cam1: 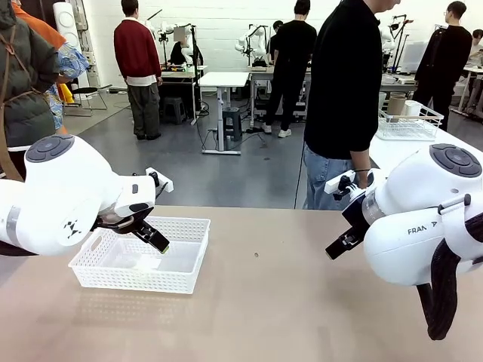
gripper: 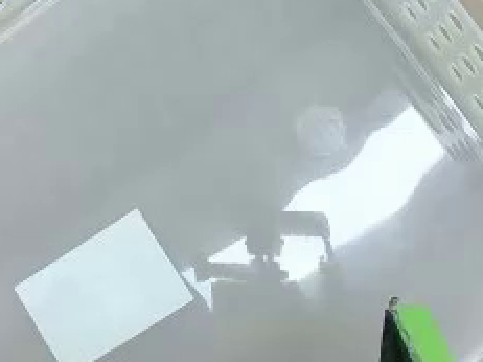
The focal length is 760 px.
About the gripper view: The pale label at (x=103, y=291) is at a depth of 0.241 m.
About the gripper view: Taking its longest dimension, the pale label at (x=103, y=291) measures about 0.050 m.
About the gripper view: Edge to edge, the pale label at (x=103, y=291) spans 0.035 m.
